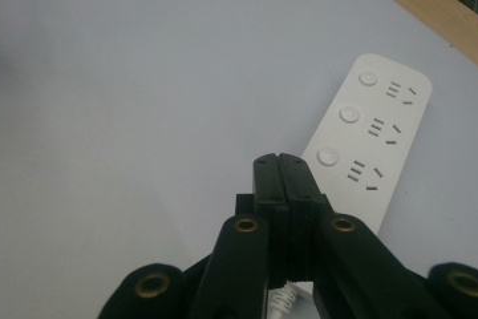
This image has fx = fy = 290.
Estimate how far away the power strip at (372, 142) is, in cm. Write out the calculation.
True span ≈ 6.6 cm
Opposite edges: (320, 122), (406, 155)
Span in the image = √((406 − 320)² + (155 − 122)²) = 92 px
Distance = focal length × true span / span in the image = 290 × 6.6 / 92 = 20.8 cm
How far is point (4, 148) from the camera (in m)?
0.240
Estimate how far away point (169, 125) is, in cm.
25.3
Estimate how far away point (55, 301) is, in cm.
19.1
